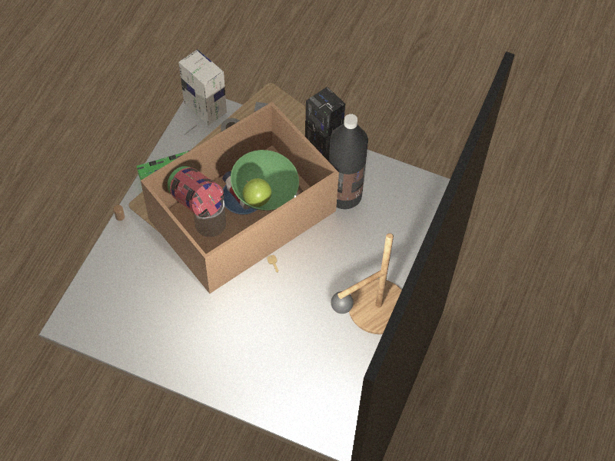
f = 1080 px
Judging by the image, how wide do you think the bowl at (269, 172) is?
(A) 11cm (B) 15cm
B
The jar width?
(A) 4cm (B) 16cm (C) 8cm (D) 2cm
C
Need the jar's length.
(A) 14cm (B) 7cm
A
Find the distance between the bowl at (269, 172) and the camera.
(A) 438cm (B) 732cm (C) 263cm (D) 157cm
C
